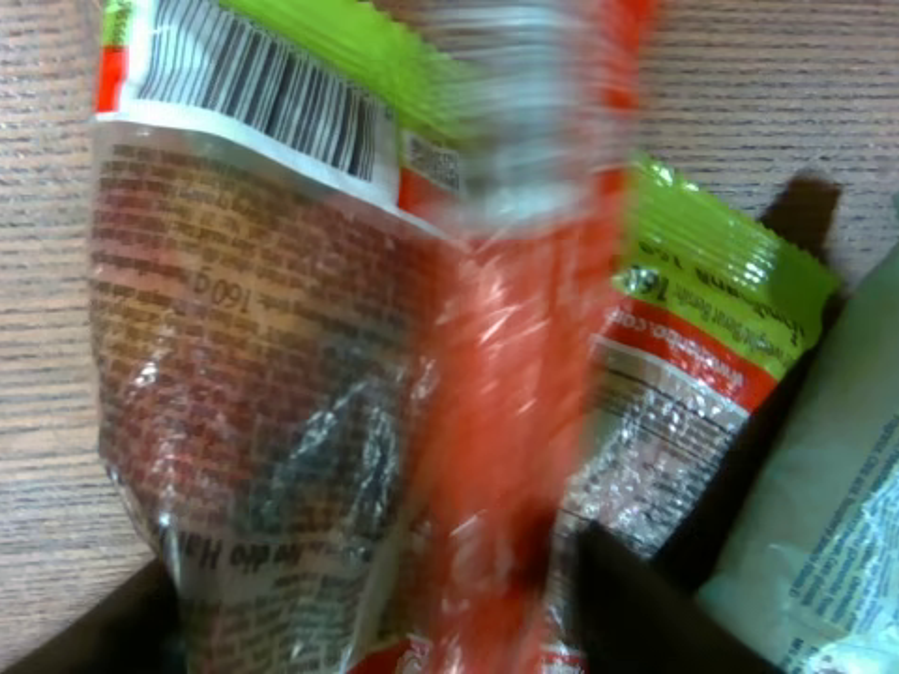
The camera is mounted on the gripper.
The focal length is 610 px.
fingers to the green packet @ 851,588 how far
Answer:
9 centimeters
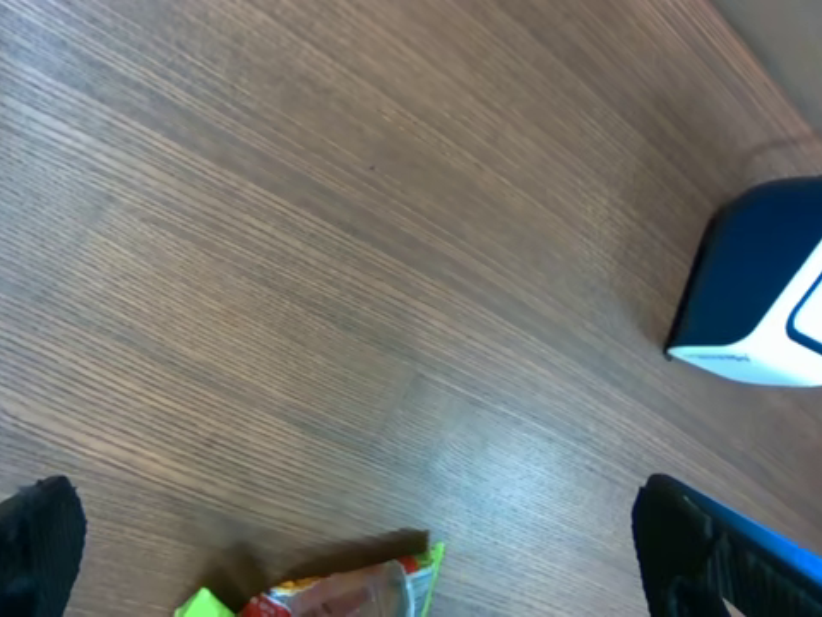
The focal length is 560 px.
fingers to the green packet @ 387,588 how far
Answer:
20 centimeters
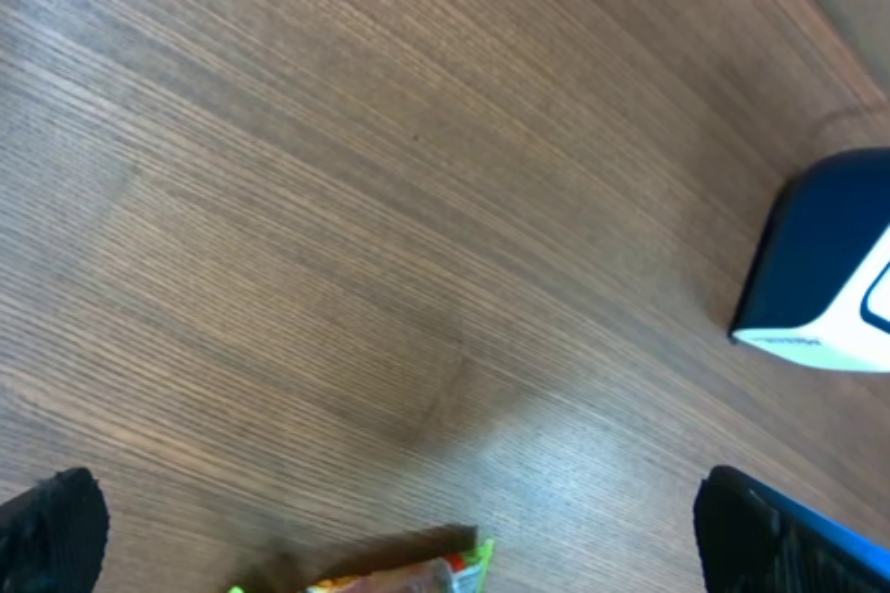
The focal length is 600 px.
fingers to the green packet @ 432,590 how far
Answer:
20 centimeters
